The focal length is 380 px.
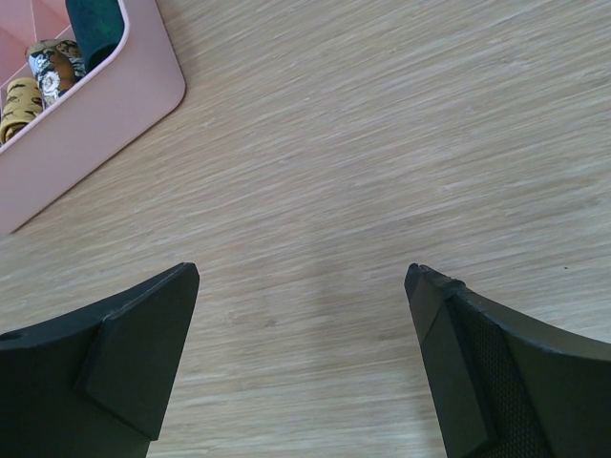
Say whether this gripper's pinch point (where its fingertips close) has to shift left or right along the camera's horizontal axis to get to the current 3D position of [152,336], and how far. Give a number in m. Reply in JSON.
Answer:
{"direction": "left", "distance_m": 0.042}

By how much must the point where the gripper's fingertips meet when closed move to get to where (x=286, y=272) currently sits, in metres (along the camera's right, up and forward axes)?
(-0.012, -0.014, 0.124)

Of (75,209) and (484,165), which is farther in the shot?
(75,209)

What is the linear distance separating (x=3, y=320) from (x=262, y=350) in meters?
0.315

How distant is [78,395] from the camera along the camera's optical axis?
74 mm

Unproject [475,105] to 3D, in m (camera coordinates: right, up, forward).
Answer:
(0.114, 0.083, 0.251)

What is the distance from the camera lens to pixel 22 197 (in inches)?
14.92

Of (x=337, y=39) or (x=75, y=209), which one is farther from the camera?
(x=75, y=209)

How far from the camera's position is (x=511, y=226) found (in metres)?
0.222

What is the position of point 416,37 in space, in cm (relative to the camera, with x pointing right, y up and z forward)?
(8.4, 14.6, 28.4)

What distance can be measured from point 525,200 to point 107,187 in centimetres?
37.3

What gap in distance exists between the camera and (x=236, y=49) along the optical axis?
361 mm

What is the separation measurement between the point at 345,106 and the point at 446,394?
23.2 centimetres

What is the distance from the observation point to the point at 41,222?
410 millimetres

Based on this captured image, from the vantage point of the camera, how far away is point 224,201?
315 mm

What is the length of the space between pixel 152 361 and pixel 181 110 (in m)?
0.313

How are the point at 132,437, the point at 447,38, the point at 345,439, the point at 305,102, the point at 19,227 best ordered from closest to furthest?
the point at 132,437
the point at 345,439
the point at 447,38
the point at 305,102
the point at 19,227

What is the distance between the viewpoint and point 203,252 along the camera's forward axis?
30.9 cm

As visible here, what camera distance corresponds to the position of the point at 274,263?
0.279 m

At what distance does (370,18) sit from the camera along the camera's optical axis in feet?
1.005

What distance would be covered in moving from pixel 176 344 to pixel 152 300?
2.9 centimetres

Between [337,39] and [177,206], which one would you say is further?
[177,206]

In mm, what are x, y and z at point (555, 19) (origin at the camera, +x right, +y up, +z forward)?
(165, 139, 245)

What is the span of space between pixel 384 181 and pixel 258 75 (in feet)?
0.539

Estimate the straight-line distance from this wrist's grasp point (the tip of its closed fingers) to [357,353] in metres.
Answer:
0.112

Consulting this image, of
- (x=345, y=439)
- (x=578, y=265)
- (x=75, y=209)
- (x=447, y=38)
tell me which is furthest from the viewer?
(x=75, y=209)

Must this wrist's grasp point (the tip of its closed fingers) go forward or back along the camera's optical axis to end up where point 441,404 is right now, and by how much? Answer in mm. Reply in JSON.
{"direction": "back", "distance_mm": 33}
